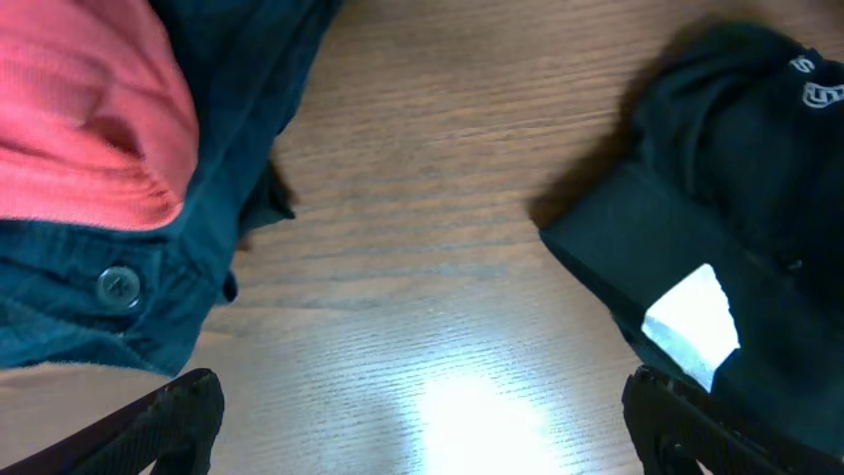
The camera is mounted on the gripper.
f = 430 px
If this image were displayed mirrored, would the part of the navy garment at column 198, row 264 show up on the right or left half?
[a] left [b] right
[b]
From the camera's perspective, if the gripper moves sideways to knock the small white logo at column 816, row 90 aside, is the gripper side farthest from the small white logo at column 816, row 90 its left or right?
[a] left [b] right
[a]
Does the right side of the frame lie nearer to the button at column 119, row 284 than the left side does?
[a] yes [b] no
[b]
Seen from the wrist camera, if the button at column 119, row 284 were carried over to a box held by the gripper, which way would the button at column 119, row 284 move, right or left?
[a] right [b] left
[a]
